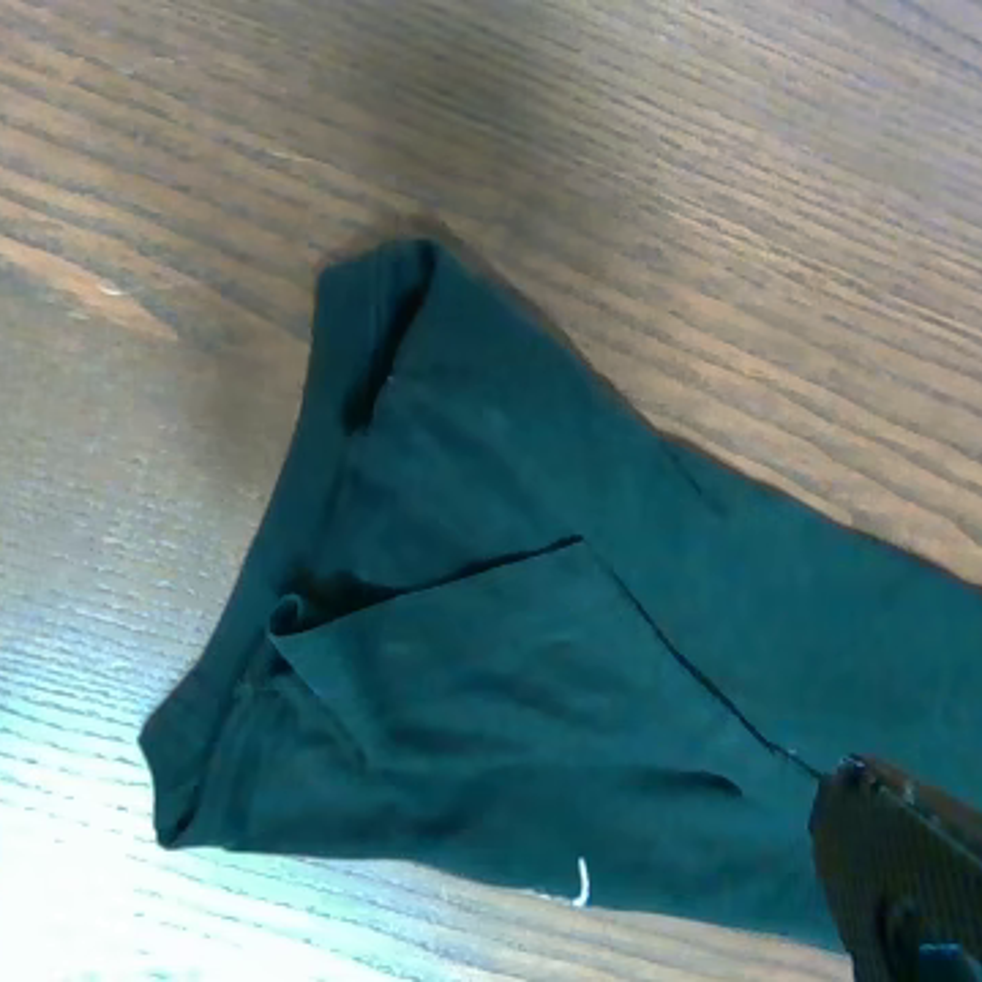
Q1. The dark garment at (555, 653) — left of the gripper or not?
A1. nope

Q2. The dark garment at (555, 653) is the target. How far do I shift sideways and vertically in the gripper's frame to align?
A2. 2 inches to the right; 4 inches down

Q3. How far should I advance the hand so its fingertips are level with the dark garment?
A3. about 7 inches

